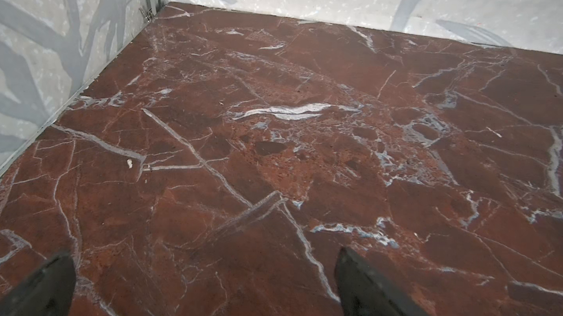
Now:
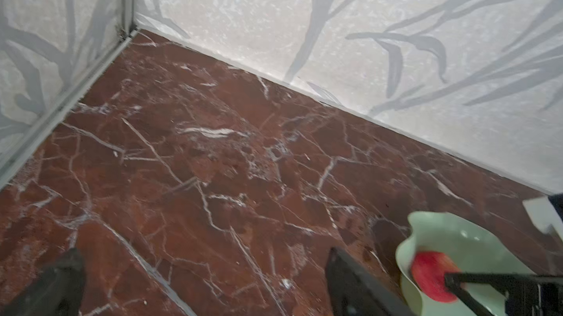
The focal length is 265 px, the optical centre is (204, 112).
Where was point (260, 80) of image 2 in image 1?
[355, 30]
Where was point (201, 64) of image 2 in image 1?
[257, 25]
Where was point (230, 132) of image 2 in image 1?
[324, 107]
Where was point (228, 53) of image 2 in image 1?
[294, 9]
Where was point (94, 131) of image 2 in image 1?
[99, 132]
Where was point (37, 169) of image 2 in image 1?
[2, 201]
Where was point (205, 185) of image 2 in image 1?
[298, 205]
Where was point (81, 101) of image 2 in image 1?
[84, 93]
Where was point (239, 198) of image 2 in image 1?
[378, 227]
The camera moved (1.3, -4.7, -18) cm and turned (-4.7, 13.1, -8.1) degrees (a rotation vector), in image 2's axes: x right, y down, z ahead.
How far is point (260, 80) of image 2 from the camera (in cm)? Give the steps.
Match in image 1: (355, 30)
Lens distortion: small
Without the rotation = (355, 30) rotated by (4.7, -13.1, 8.1) degrees = (296, 32)
Shift in y = 32 - 80 = -48 px
Pixels from centre = 32 - 112 = -80 px
Depth = (focal length * move down - pixels from centre * move ahead) / shift = (265 * (-4.7) - (-80) * (-18)) / (-48) = (-1245.5 - 1440) / (-48) = -2685.5 / (-48) = 55.9 cm
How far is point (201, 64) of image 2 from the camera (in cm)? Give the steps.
Match in image 1: (257, 25)
Lens distortion: small, but non-square pixels can throw off triangulation
Depth ~ 55.7 cm
